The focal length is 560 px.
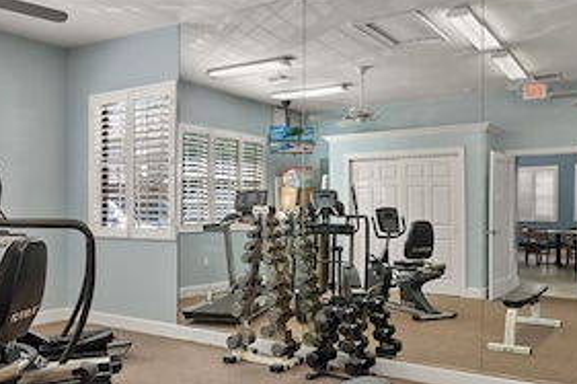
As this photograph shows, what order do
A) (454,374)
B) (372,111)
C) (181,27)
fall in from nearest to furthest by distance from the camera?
1. (454,374)
2. (372,111)
3. (181,27)

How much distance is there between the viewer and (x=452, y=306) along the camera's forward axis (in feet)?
14.3

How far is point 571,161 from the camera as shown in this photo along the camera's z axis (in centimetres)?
381

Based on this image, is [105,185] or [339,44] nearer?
[339,44]

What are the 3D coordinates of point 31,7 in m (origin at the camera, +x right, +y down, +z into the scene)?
(-1.68, -1.20, 3.83)

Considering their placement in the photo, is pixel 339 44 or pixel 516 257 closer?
pixel 516 257

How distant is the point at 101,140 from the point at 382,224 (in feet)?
11.4

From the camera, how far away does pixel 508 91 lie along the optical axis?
4.08 metres

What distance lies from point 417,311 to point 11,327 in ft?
9.99

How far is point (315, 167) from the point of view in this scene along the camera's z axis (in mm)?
4994

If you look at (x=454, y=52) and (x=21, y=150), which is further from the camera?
(x=21, y=150)

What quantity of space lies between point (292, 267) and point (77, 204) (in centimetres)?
303

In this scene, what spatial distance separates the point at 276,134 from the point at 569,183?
2560 millimetres

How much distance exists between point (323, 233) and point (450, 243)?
1048 millimetres

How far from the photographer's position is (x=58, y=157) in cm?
660

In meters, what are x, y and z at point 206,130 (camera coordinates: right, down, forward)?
(-0.82, -0.61, 5.75)

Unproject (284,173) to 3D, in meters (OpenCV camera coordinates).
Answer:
(-0.03, -0.16, 5.18)

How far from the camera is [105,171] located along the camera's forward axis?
20.9 feet

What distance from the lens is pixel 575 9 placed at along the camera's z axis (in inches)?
156

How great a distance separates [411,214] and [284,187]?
49.9 inches

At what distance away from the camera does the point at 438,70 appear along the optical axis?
453 centimetres

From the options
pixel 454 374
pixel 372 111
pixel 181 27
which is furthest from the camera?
pixel 181 27

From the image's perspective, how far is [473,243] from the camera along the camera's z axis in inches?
168
